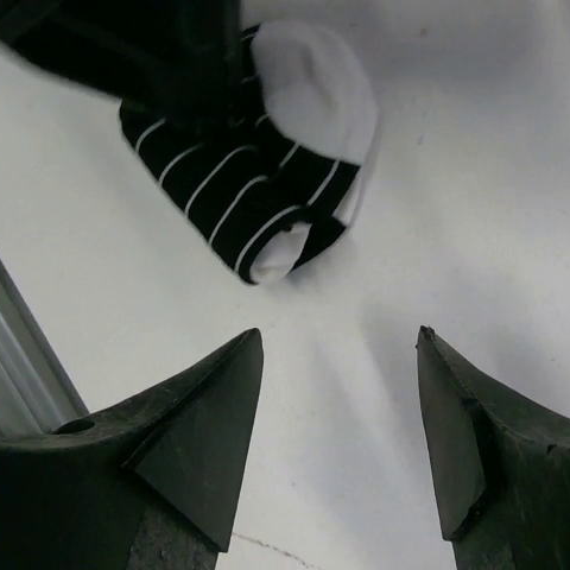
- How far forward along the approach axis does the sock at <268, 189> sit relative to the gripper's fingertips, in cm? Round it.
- Roughly 6 cm.
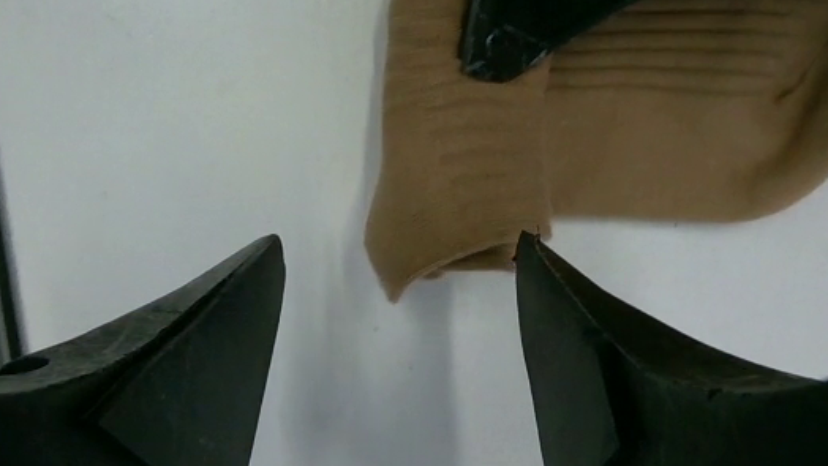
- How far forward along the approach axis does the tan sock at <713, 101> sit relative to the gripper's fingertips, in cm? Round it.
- Roughly 6 cm.
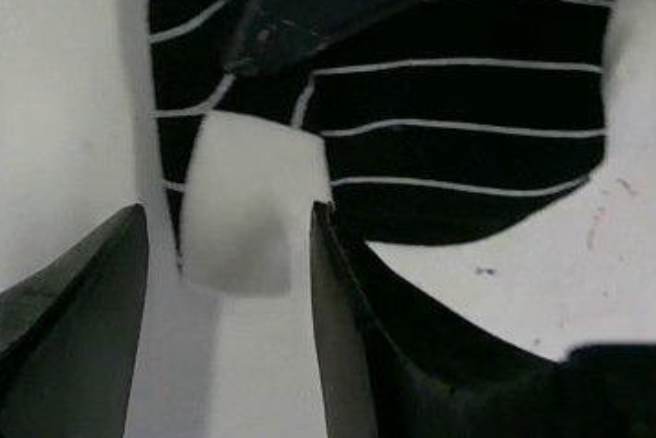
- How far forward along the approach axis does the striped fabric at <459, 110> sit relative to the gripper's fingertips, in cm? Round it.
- Roughly 4 cm.
